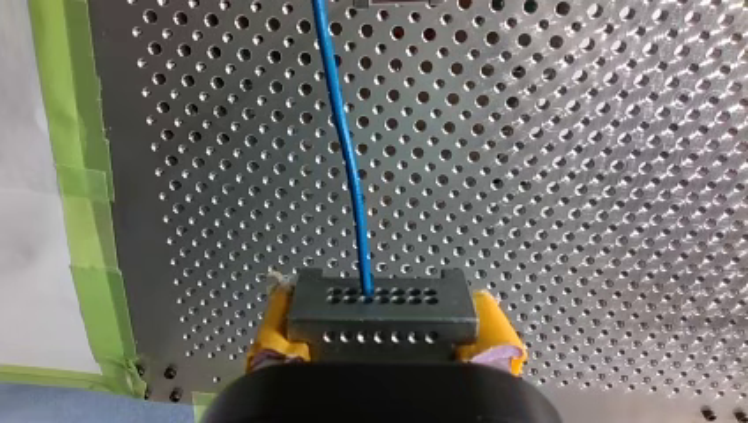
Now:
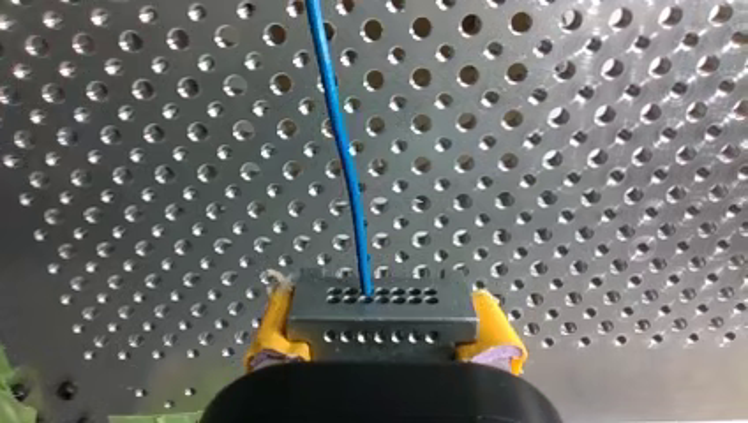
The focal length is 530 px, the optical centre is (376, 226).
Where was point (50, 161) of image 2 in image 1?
[194, 242]
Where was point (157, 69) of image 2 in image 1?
[267, 204]
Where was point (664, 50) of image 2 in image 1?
[544, 227]
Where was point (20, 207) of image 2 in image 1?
[170, 264]
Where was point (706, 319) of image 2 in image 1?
[571, 373]
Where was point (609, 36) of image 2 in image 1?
[515, 217]
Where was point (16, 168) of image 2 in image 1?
[174, 244]
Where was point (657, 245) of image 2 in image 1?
[541, 327]
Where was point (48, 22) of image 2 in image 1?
[212, 176]
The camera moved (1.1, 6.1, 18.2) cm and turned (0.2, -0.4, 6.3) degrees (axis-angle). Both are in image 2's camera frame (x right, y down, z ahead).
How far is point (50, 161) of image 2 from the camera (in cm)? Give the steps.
Match in image 1: (194, 242)
Lens distortion: small
With the camera's turn undone = (194, 242) rotated by (-0.2, 0.4, -6.3) degrees = (201, 263)
Parallax in x = 201 - 50 = 151 px
Pixels from centre = 201 - 376 = -175 px
Depth = (focal length * move right - pixels from centre * move ahead) / parallax = (530 * 1.1 - (-175) * 18.2) / 151 = (583 - (-3185)) / 151 = 3768 / 151 = 25.0 cm
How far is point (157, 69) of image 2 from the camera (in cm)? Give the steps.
Match in image 1: (267, 204)
Lens distortion: small
With the camera's turn undone = (267, 204) rotated by (-0.2, 0.4, -6.3) degrees = (269, 218)
Parallax in y = 218 - 69 = 149 px
Pixels from centre = 218 - 226 = -8 px
Depth = (focal length * move down - pixels from centre * move ahead) / parallax = (530 * 6.1 - (-8) * 18.2) / 149 = (3233 - (-145.6)) / 149 = 3378.6 / 149 = 22.7 cm
